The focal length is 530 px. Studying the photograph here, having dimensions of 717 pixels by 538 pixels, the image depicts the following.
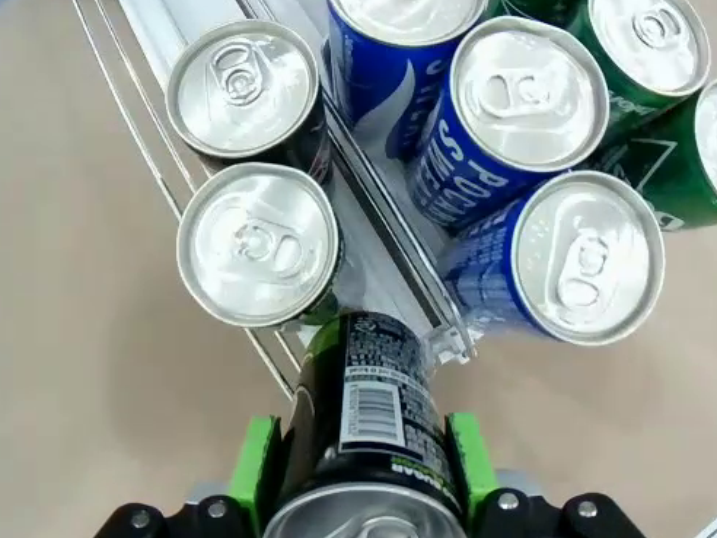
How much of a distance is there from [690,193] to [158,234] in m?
0.27

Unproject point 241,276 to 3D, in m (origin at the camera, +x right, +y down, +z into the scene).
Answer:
(-0.037, 0.002, 0.163)

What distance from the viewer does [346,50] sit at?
169 millimetres

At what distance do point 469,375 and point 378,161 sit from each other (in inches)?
5.09

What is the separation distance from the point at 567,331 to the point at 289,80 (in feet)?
0.39

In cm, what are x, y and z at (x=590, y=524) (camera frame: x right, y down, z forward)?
(4.8, 5.3, 9.2)

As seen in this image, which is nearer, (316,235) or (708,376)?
(316,235)

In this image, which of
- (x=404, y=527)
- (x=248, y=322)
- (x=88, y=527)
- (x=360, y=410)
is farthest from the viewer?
(x=88, y=527)

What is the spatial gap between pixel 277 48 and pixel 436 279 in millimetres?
151

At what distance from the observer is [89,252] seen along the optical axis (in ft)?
0.94

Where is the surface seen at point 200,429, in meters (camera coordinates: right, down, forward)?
(-0.091, 0.092, 0.284)

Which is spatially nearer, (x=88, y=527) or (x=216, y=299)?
(x=216, y=299)

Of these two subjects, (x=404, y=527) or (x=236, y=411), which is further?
(x=236, y=411)

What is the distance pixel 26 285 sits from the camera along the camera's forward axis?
285 mm

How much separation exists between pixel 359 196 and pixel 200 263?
135 millimetres

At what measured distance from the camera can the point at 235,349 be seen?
11.26 inches

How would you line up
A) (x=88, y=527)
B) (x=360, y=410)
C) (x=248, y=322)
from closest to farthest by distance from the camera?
1. (x=360, y=410)
2. (x=248, y=322)
3. (x=88, y=527)

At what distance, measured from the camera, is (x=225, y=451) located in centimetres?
28.4

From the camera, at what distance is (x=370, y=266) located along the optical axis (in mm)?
281

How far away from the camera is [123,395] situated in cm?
28.4

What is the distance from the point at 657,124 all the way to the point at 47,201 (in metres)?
0.33

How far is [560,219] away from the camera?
5.77 inches

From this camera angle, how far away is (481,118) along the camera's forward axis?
14.9 centimetres
